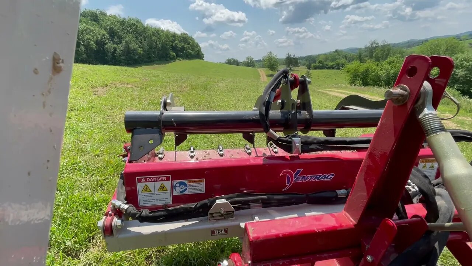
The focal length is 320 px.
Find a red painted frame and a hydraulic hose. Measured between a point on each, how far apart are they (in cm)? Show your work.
Red painted frame: pixel (248, 171), depth ≈ 118.5 cm
Hydraulic hose: pixel (234, 201), depth ≈ 114.8 cm
Difference across the image ≈ 11.4 cm
Depth difference = 118.5 - 114.8 = 3.7 cm
Distance = sqrt(difference across the image^2 + depth difference^2) = sqrt(11.4^2 + 3.7^2) = 12.0 cm
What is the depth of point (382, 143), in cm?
84.1
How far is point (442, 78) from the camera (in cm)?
74.1
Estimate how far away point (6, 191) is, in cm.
49.8
